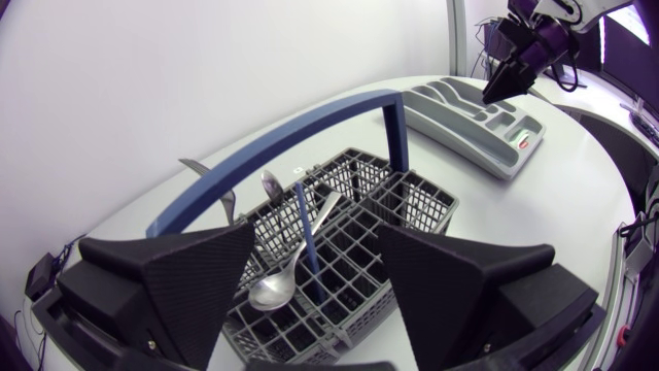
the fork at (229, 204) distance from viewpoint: 18.3 centimetres
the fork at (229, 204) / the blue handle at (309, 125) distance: 10.1 centimetres
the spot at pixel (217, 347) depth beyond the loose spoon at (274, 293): 7.0 centimetres
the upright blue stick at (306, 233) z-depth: 16.3 centimetres
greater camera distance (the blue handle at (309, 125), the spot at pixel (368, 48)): the spot at pixel (368, 48)
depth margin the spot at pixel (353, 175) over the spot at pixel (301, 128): 11.1 centimetres
